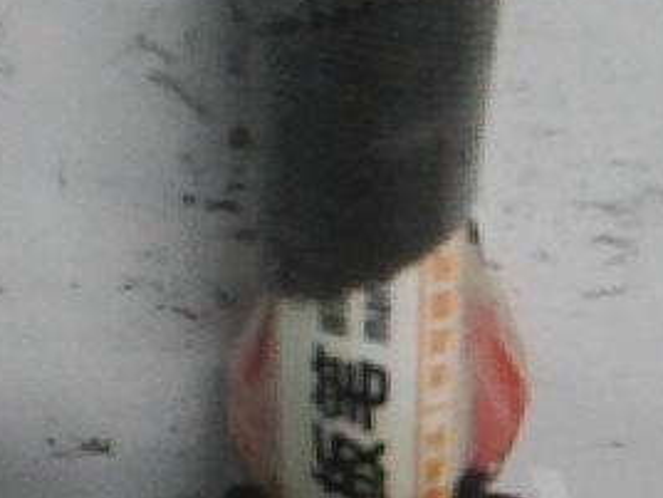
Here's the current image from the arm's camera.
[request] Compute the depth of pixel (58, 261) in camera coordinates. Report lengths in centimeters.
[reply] 12.7 cm.
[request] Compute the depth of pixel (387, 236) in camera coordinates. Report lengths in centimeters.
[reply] 9.8 cm.
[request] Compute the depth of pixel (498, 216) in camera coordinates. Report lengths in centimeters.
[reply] 12.7 cm.
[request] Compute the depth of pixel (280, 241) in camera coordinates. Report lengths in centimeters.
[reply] 10.1 cm.
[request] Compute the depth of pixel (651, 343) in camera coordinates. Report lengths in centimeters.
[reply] 13.2 cm.
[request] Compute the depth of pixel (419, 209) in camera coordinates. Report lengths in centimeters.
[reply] 9.7 cm.
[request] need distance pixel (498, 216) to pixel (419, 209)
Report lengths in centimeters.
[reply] 3.2 cm.
